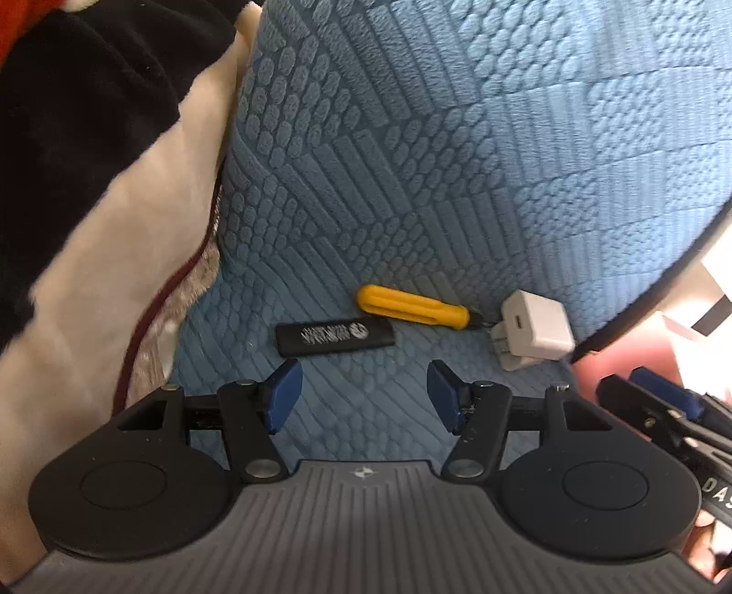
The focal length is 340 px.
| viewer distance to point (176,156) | 10.9 cm. |
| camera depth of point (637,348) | 24.8 cm. |
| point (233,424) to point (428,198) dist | 16.3 cm. |
